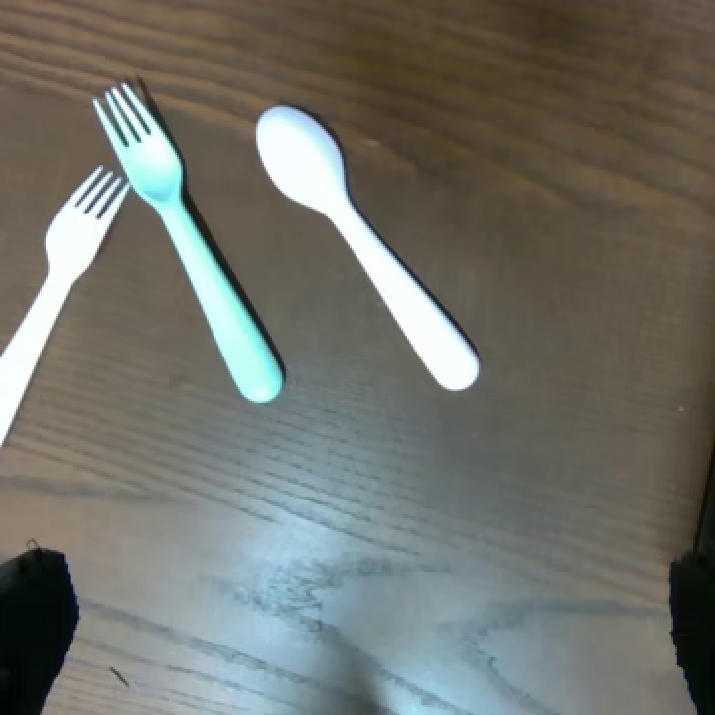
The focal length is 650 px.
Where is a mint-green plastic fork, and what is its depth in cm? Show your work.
Pixel: (136, 136)
Edges: (114, 88), (270, 400)
Size in pixels = √((270 - 114)² + (400 - 88)²) = 349 px
Real size ≈ 16.7 cm
Distance = focal length × real size / size in pixels = 650 × 16.7 / 349 = 31.1 cm
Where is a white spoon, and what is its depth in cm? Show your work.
Pixel: (300, 149)
Edges: (269, 110), (457, 390)
Size in pixels = √((457 - 269)² + (390 - 110)²) = 337 px
Real size ≈ 16.0 cm
Distance = focal length × real size / size in pixels = 650 × 16.0 / 337 = 30.9 cm
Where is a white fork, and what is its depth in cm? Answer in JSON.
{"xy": [84, 219], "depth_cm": 30.9}
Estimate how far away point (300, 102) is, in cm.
30.5
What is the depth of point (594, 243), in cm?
30.4
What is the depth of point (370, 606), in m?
0.321
